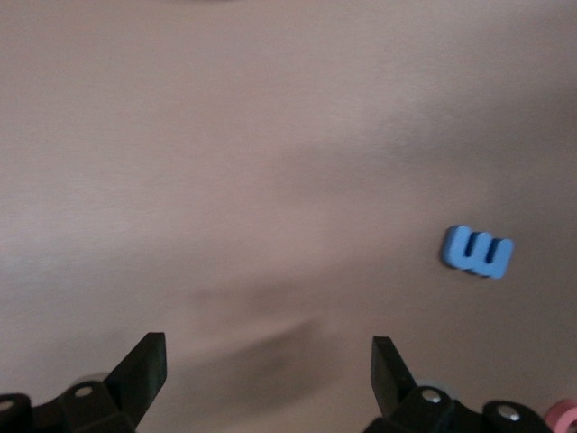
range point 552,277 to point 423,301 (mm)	84
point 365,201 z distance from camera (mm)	200
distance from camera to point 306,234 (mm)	199
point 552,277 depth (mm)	215
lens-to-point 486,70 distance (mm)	199
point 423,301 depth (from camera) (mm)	208
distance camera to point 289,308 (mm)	202
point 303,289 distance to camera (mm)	201
